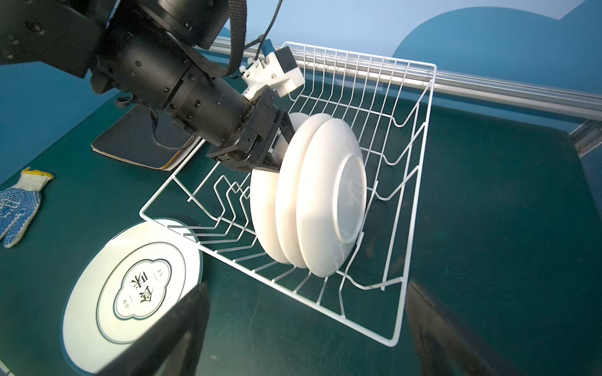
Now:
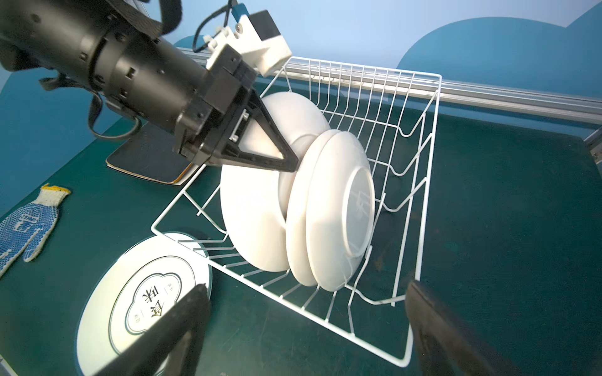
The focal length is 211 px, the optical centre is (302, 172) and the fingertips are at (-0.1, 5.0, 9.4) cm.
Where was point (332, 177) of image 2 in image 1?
[323, 165]
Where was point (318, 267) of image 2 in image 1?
[310, 251]
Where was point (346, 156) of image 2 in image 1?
[338, 143]
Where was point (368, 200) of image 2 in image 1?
[359, 188]
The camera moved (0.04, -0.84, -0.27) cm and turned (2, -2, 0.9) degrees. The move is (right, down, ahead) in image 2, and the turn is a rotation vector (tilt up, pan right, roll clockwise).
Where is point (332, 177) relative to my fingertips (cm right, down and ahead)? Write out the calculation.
In image 1: (323, 165)
Lens distortion: small
With the camera's turn undone = (323, 165) rotated by (-2, 2, -0.9) degrees = (330, 172)
Parallax in y = 172 - 177 = -5 px, too small to triangulate
Estimated depth ≈ 23.3 cm
Right of the camera = (x - centre x) × depth / focal length = (332 - 302) × 23.3 / 211 = 3.3 cm
Down from the camera = (y - centre y) × depth / focal length = (177 - 172) × 23.3 / 211 = 0.6 cm
Offset = (right, down, depth) - fingertips = (3.3, 0.6, 23.3) - (-0.1, 5.0, 9.4) = (3.4, -4.4, 13.9) cm
Is that point where the fingertips would close? no
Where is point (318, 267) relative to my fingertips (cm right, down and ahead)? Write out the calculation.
In image 1: (310, 251)
Lens distortion: small
With the camera's turn undone = (310, 251) rotated by (-2, 2, -0.9) degrees = (319, 259)
Parallax in y = 259 - 267 = -8 px, too small to triangulate
Estimated depth ≈ 22.9 cm
Right of the camera ≈ 1.7 cm
Down from the camera ≈ 9.7 cm
Offset = (right, down, depth) - fingertips = (1.7, 9.7, 22.9) - (-0.1, 5.0, 9.4) = (1.8, 4.7, 13.5) cm
Is that point where the fingertips would close? no
